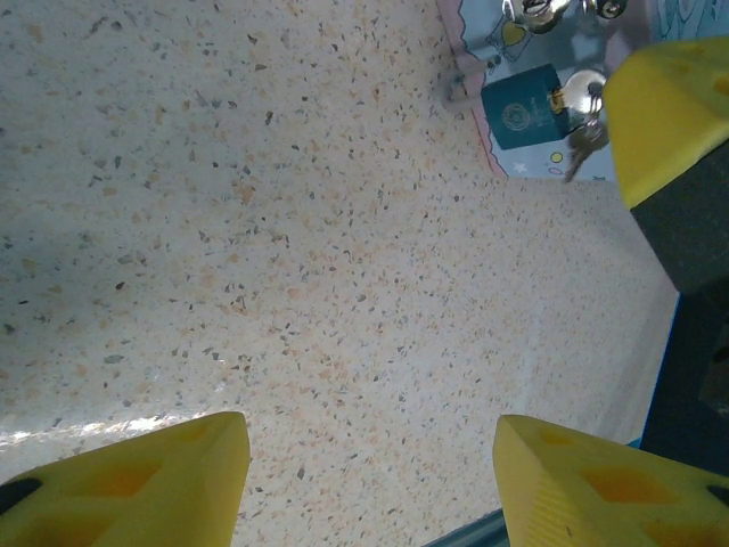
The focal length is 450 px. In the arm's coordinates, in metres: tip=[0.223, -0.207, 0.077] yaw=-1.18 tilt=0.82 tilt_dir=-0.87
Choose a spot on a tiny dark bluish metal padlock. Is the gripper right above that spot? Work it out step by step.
Tiny dark bluish metal padlock: at (525, 111)
Spot straight below the gripper: (219, 345)
Offset right in the picture ≈ 0.098 m
Offset up in the picture ≈ 0.073 m
Picture right, in the arm's axes = (cos(yaw), sin(yaw)) = (cos(-1.18), sin(-1.18)) = (0.381, -0.925)
Picture up, in the arm's axes = (-sin(yaw), cos(yaw)) = (0.925, 0.381)
Move = offset right × picture right + offset up × picture up = 0.098 × (0.381, -0.925) + 0.073 × (0.925, 0.381) = (0.105, -0.063) m
Goal = tip + move = (0.223, -0.207) + (0.105, -0.063) = (0.328, -0.270) m
Length of the move = √(0.105² + (-0.063)²) = 0.122 m
Lined up (within 0.02 m)? 0.122 ≥ 0.02, so no
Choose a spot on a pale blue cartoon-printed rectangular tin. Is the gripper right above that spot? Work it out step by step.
Pale blue cartoon-printed rectangular tin: at (586, 40)
Spot straight below the gripper: (219, 345)
Offset right in the picture ≈ 0.115 m
Offset up in the picture ≈ 0.096 m
Picture right, in the arm's axes = (cos(yaw), sin(yaw)) = (cos(-1.18), sin(-1.18)) = (0.381, -0.925)
Picture up, in the arm's axes = (-sin(yaw), cos(yaw)) = (0.925, 0.381)
Move = offset right × picture right + offset up × picture up = 0.115 × (0.381, -0.925) + 0.096 × (0.925, 0.381) = (0.133, -0.070) m
Goal = tip + move = (0.223, -0.207) + (0.133, -0.070) = (0.356, -0.277) m
Length of the move = √(0.133² + (-0.070)²) = 0.150 m
Lined up (within 0.02 m)? 0.150 ≥ 0.02, so no
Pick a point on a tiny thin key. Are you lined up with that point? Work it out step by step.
Tiny thin key: at (590, 137)
Spot straight below the gripper: (219, 345)
Offset right in the picture ≈ 0.122 m
Offset up in the picture ≈ 0.064 m
Picture right, in the arm's axes = (cos(yaw), sin(yaw)) = (cos(-1.18), sin(-1.18)) = (0.381, -0.925)
Picture up, in the arm's axes = (-sin(yaw), cos(yaw)) = (0.925, 0.381)
Move = offset right × picture right + offset up × picture up = 0.122 × (0.381, -0.925) + 0.064 × (0.925, 0.381) = (0.106, -0.088) m
Goal = tip + move = (0.223, -0.207) + (0.106, -0.088) = (0.329, -0.295) m
Length of the move = √(0.106² + (-0.088)²) = 0.138 m
Lined up (within 0.02 m)? 0.138 ≥ 0.02, so no
